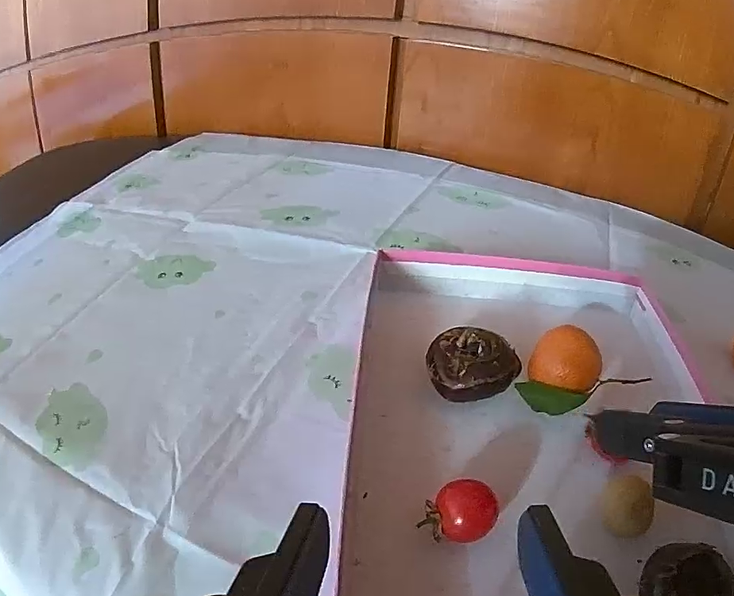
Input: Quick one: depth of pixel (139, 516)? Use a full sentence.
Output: The distance from the camera to pixel (139, 516) is 7.4 inches.
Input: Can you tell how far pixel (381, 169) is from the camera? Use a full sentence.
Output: The image puts pixel (381, 169) at a depth of 20.5 inches.
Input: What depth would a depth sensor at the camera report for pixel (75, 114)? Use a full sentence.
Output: The camera is separated from pixel (75, 114) by 29.8 inches.
